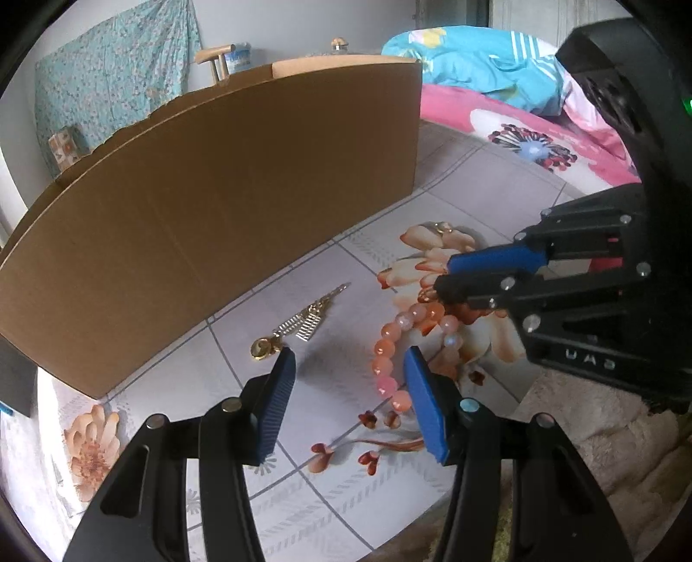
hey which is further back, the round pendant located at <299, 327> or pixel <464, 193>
Looks like pixel <464, 193>.

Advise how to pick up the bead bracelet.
Pinch the beads gently and lift slowly.

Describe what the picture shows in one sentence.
Black gripper jaws with blue pads are over a flower-patterned surface holding a pink and orange bead bracelet and a small gold-coloured trinket, with a cardboard box behind them and colourful fabrics in the background.

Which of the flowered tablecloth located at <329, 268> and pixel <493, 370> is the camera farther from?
the flowered tablecloth located at <329, 268>

